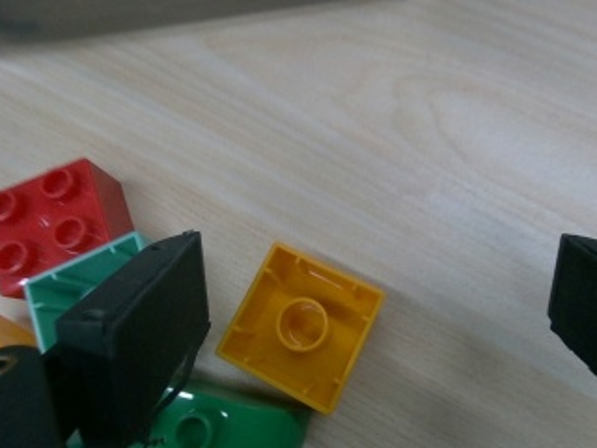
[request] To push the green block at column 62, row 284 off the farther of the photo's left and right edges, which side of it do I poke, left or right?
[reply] Left.
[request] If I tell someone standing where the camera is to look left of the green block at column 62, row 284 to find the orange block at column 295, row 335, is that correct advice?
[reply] No.
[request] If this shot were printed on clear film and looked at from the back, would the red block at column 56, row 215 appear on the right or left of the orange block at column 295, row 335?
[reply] Right.
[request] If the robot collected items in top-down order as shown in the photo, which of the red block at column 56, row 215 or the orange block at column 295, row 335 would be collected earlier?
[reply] The red block.
